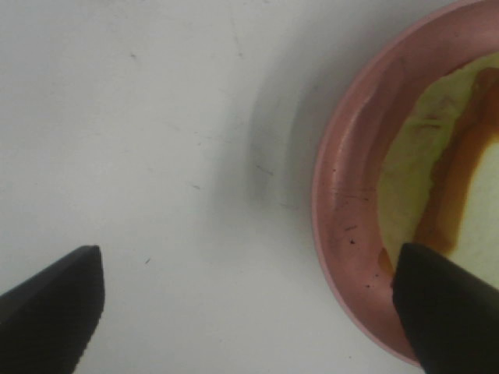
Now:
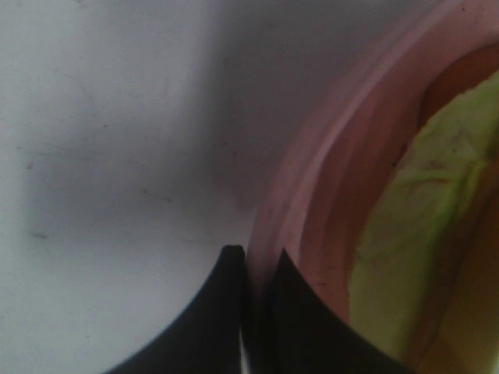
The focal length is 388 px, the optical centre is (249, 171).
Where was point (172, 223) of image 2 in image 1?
[272, 192]
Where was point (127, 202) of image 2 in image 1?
[247, 175]
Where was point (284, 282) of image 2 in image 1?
on the gripper
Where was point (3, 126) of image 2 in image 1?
[189, 124]
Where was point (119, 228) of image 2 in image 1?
[241, 191]
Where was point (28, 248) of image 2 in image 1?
[190, 197]
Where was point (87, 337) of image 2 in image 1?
[214, 264]
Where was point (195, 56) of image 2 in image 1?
[294, 89]
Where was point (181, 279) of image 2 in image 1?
[275, 234]
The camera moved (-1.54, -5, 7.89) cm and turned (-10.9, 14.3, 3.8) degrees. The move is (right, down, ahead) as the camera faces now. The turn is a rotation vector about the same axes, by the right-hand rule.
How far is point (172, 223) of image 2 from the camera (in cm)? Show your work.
Match in image 1: (272, 192)
Lens distortion: small
With the camera's turn undone = (272, 192) rotated by (10.9, -14.3, -3.8) degrees = (173, 119)
Parallax in y = 119 - 223 = -104 px
Pixels from centre = 119 - 171 = -52 px
Depth = (focal length * move down - pixels from centre * move ahead) / parallax = (388 * (-5) - (-52) * 7.89) / (-104) = (-1940 - (-410.28)) / (-104) = -1529.72 / (-104) = 14.7 cm
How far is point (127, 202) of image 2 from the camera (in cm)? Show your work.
Match in image 1: (247, 175)
Lens distortion: small
With the camera's turn undone = (247, 175) rotated by (10.9, -14.3, -3.8) degrees = (145, 102)
Parallax in y = 102 - 202 = -100 px
Pixels from centre = 102 - 171 = -69 px
Depth = (focal length * move down - pixels from centre * move ahead) / parallax = (388 * (-5) - (-69) * 7.89) / (-100) = (-1940 - (-544.41)) / (-100) = -1395.59 / (-100) = 14.0 cm
